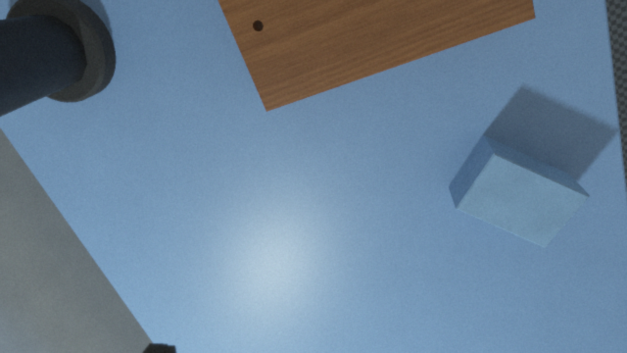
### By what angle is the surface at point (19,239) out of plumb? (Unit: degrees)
0 degrees

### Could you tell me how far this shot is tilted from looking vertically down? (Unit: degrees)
27 degrees

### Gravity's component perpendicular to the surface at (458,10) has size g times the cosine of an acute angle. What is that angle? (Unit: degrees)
0 degrees

